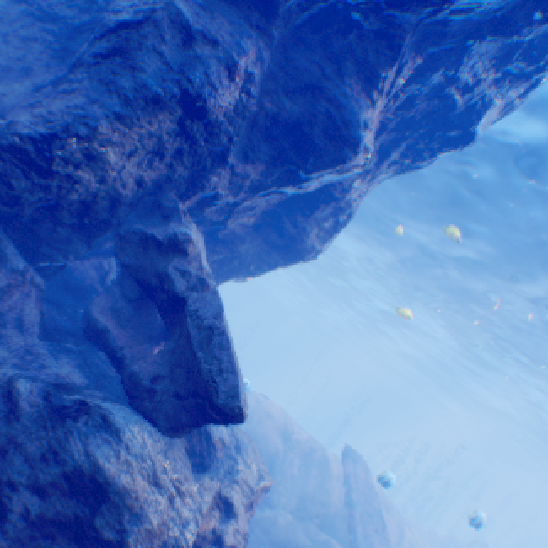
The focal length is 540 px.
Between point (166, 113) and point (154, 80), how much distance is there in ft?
1.28

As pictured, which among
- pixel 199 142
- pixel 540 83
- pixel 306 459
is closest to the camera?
pixel 199 142

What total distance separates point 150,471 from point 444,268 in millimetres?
22171

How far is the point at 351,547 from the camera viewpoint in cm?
1533

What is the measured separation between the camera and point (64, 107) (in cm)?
650

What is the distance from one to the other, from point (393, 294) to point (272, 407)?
57.8 feet

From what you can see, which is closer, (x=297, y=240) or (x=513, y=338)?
(x=297, y=240)

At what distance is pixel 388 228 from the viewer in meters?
26.2

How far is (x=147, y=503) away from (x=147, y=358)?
1.81 metres

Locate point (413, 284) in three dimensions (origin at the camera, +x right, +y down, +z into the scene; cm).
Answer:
(740, 82, 3098)

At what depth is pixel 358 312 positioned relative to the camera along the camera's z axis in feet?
159

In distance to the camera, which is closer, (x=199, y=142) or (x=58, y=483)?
(x=58, y=483)

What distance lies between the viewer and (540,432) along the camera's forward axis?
42.5 metres

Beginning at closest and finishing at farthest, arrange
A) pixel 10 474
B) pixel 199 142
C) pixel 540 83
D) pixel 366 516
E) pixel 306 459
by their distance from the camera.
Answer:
pixel 10 474, pixel 199 142, pixel 540 83, pixel 366 516, pixel 306 459

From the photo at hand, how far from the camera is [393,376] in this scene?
70.3 meters

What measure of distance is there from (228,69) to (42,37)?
3179mm

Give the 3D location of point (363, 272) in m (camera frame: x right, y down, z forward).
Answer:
(5.41, 0.18, 35.71)

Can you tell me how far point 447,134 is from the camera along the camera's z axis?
9821 millimetres

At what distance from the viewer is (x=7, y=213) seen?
666 centimetres

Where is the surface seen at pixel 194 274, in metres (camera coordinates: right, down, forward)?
(-1.00, 0.03, 6.62)

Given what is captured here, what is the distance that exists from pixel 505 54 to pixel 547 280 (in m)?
13.8

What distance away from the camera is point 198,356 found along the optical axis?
615 cm
